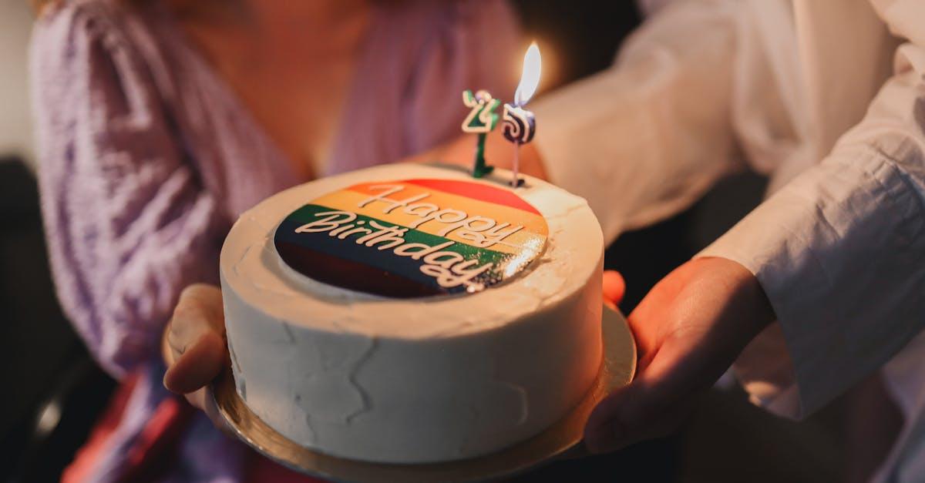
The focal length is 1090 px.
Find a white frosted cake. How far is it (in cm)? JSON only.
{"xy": [412, 311], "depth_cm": 47.5}
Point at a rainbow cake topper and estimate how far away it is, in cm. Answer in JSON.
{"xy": [412, 238], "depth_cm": 51.5}
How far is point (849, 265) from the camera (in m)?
0.563
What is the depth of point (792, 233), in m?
0.557
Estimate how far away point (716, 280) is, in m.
0.546
